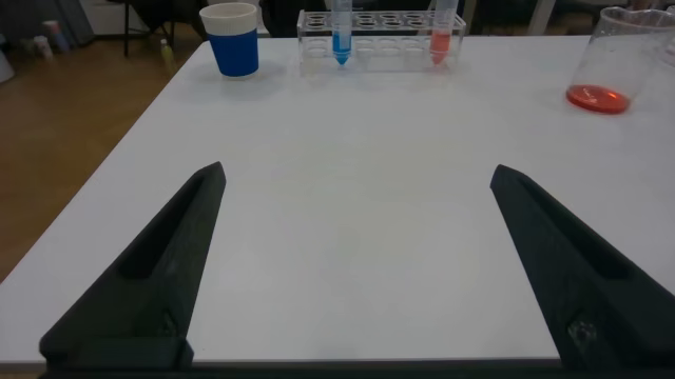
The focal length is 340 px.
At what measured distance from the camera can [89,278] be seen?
25.9cm

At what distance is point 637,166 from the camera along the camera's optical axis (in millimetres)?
349

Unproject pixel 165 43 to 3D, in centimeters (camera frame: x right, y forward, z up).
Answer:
(-104.8, 212.4, 91.1)

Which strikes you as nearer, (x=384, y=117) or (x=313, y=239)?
(x=313, y=239)

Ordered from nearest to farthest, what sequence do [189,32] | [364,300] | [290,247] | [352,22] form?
[364,300] < [290,247] < [352,22] < [189,32]

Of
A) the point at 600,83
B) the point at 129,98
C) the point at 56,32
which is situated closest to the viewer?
the point at 600,83

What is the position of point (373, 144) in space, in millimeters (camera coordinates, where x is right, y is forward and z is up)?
(47, 382, 49)

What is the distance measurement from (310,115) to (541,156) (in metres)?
0.267

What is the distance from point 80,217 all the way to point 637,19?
630 mm

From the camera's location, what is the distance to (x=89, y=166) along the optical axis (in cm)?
152.9

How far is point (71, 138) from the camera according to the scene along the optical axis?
5.571 feet

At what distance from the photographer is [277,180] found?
33.9cm

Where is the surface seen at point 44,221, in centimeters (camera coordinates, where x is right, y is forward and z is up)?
(-110.1, 129.3, -12.8)

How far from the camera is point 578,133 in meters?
0.396

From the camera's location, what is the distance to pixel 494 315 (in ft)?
0.767

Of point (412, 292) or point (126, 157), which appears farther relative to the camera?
point (126, 157)

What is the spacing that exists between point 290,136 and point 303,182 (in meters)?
0.083

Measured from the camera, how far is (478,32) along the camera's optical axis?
2.814m

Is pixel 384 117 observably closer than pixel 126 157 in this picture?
No

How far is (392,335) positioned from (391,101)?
0.315m

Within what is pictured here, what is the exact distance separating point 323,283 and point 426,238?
0.095m

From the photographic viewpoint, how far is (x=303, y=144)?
38.3 cm

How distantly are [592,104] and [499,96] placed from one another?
108 mm
